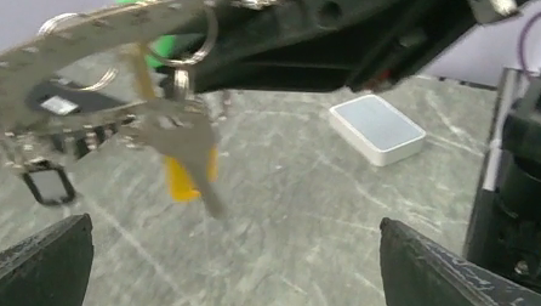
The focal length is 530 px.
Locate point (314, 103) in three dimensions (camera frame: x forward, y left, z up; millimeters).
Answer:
(701, -58, 65)

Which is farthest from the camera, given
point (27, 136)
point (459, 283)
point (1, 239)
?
point (1, 239)

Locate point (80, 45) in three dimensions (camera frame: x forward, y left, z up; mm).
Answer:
(160, 58, 33)

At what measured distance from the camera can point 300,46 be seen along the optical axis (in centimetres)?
20.4

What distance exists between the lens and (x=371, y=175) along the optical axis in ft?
1.924

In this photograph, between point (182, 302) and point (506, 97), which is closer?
point (182, 302)

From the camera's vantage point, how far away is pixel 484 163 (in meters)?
0.600

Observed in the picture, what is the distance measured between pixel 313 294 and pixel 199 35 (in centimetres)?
32.8

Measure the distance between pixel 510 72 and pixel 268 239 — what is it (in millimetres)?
454

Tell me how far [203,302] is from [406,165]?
0.926ft

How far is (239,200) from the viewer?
56.0 cm

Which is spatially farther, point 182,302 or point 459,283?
point 182,302

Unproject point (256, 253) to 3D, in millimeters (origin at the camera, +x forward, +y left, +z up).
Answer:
(504, 14, -97)

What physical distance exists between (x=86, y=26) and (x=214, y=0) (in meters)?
0.047

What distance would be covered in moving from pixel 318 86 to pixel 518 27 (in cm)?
59.5

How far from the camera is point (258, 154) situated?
619 mm

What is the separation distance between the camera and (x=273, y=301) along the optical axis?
0.461 meters

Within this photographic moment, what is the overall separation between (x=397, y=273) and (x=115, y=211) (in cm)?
46.6

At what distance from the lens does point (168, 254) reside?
50.4 cm

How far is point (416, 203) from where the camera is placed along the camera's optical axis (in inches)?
21.71

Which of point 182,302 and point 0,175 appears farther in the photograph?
point 0,175

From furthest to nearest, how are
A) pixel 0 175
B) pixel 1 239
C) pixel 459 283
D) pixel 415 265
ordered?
1. pixel 0 175
2. pixel 1 239
3. pixel 415 265
4. pixel 459 283

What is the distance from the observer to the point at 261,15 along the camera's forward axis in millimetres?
187
